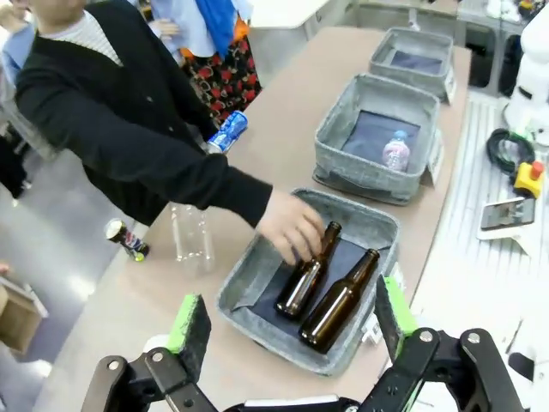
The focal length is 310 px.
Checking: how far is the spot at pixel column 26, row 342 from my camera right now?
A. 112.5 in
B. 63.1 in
B. 63.1 in

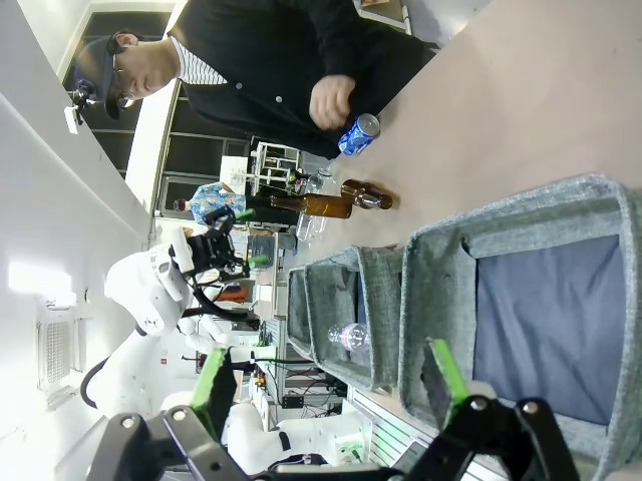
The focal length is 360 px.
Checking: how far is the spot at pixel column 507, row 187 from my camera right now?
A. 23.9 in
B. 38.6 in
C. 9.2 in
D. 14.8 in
D. 14.8 in

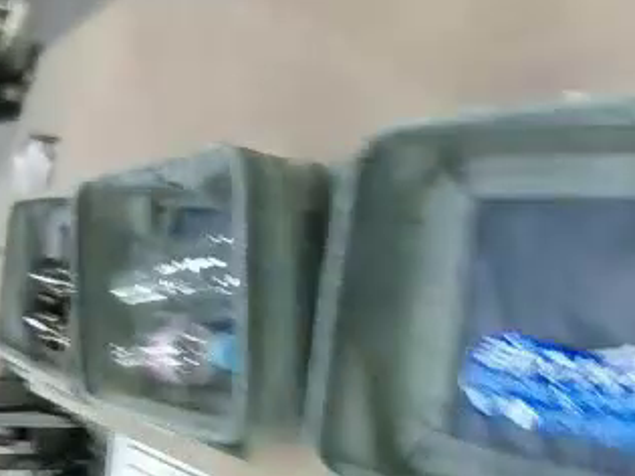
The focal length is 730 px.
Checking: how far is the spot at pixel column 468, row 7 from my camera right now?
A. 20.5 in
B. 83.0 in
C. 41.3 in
A. 20.5 in

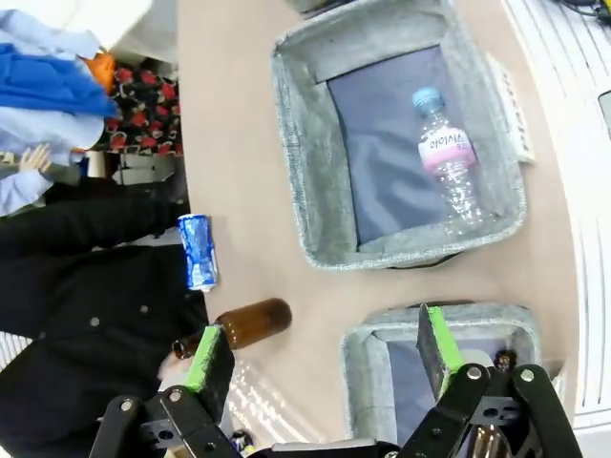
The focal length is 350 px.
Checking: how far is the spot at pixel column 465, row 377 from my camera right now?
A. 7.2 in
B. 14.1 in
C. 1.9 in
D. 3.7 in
D. 3.7 in

